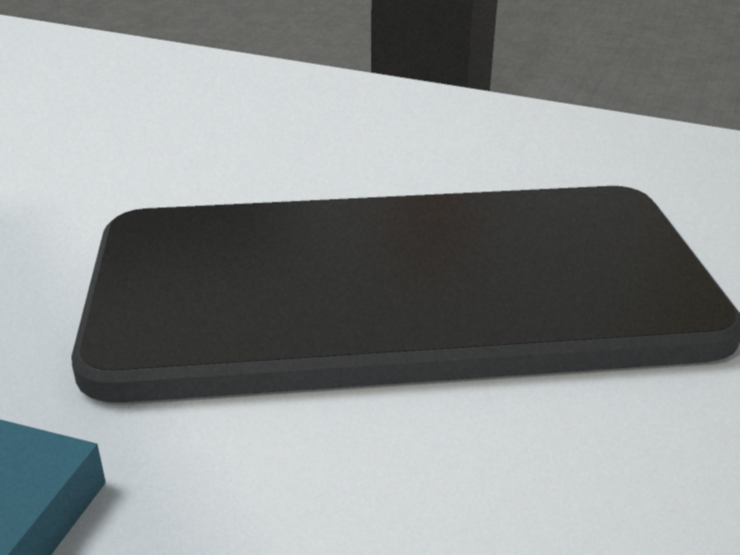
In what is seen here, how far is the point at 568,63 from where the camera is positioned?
8.136 ft

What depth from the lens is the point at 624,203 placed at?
0.781 feet

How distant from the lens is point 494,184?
0.264 metres

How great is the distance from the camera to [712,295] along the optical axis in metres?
0.203

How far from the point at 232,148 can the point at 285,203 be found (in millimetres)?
55

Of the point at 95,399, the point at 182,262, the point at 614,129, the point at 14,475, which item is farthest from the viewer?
the point at 614,129

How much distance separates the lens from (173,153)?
0.280 meters

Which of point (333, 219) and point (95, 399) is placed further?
point (333, 219)

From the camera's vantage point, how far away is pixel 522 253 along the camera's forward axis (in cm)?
21.7

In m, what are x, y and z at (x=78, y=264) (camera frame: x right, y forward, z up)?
(-0.073, 0.227, 0.003)

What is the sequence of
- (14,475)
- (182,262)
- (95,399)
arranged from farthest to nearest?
(182,262), (95,399), (14,475)

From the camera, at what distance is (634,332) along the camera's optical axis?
0.192 meters

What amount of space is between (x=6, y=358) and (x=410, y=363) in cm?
8.7

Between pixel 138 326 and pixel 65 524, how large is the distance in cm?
4.9

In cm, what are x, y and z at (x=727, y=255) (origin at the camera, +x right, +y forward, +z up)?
(9.1, 23.3, 0.6)

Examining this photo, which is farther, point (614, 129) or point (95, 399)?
point (614, 129)

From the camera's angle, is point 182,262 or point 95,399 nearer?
point 95,399

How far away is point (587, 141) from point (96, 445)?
18.8 cm

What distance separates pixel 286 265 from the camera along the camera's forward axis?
0.697 ft

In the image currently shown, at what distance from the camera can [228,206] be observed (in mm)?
235

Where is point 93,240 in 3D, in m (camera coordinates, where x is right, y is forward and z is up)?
(-0.072, 0.237, 0.010)

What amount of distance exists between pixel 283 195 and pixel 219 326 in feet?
0.242
